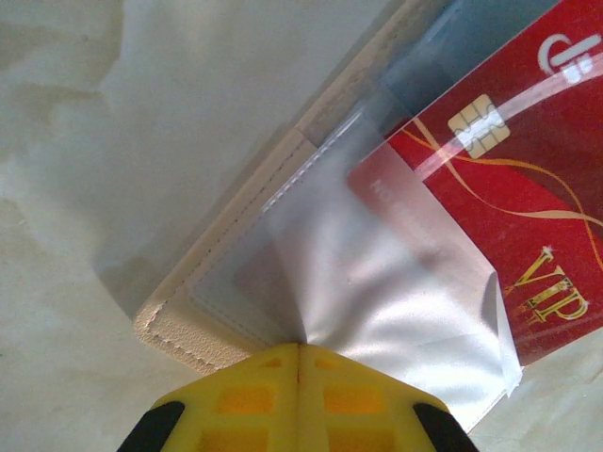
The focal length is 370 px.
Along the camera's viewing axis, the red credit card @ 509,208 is 8.6 centimeters out.
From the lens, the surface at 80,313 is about 8.1 centimeters away.
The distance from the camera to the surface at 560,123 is 7.3 centimeters.
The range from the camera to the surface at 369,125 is 8.0 centimeters.
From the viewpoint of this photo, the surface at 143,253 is 8.0 centimeters away.
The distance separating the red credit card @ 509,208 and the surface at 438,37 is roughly 4.2 centimeters.
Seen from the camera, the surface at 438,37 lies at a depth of 7.9 centimeters.
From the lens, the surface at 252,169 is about 8.0 centimeters away.
